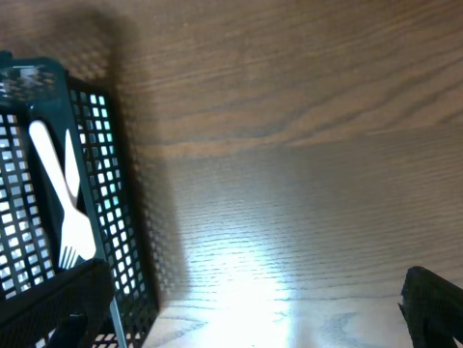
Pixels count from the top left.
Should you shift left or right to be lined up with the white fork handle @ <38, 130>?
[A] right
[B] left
[B]
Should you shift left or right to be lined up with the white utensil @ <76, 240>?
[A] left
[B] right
[A]
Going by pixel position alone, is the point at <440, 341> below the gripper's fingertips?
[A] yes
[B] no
[A]
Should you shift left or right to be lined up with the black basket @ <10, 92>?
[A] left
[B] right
[A]
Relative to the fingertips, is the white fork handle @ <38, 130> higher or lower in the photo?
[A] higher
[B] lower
[A]
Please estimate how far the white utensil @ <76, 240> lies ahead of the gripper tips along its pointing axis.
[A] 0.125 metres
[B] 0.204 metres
[B]
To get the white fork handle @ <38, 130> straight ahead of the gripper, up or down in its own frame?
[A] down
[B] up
[A]
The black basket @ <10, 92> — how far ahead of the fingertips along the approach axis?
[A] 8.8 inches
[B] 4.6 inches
[A]
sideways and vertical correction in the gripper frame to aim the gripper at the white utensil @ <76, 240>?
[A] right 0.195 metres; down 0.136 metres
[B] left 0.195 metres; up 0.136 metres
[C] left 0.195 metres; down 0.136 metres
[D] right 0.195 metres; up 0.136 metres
[C]
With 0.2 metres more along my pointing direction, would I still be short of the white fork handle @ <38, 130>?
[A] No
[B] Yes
[B]
